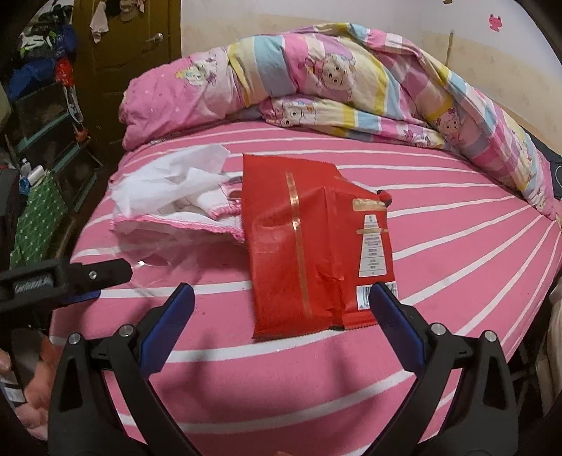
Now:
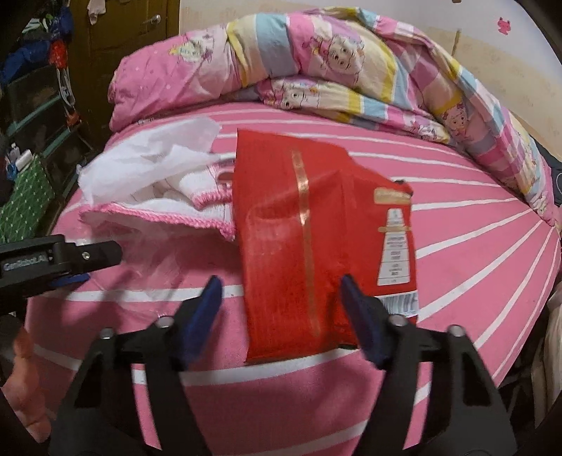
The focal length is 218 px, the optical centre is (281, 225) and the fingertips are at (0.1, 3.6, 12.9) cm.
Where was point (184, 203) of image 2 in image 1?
[203, 215]
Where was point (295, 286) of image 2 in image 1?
[290, 277]
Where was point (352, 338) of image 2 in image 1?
[340, 320]
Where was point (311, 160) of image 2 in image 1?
[302, 179]
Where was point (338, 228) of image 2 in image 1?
[323, 232]
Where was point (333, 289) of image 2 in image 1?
[321, 280]
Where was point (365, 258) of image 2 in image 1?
[346, 255]
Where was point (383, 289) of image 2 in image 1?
[364, 280]
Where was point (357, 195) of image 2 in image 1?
[338, 206]
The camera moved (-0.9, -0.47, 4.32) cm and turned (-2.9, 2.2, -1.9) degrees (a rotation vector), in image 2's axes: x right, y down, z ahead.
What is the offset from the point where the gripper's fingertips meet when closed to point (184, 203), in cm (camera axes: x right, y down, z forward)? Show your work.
In image 1: (203, 215)
Lens distortion: too large to triangulate
Depth by eye ≈ 14.5 cm
Right of the camera ≈ -7.0 cm
Down from the camera ≈ -1.6 cm
Offset = (right, down, depth) - fingertips = (-7.0, -1.6, 14.5) - (0.1, 3.6, 12.9) = (-7.1, -5.2, 1.6) cm
If I closed now, would that point be between the fingertips? no
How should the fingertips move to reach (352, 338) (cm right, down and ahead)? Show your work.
In image 1: (340, 320)
Lens distortion: too large to triangulate
Depth by eye ≈ 13.3 cm
Right of the camera ≈ 5.0 cm
Down from the camera ≈ 8.0 cm
Offset = (right, down, depth) - fingertips = (5.0, 8.0, 13.3) - (0.1, 3.6, 12.9) = (4.9, 4.4, 0.4) cm
If I closed now, would that point be between the fingertips? no
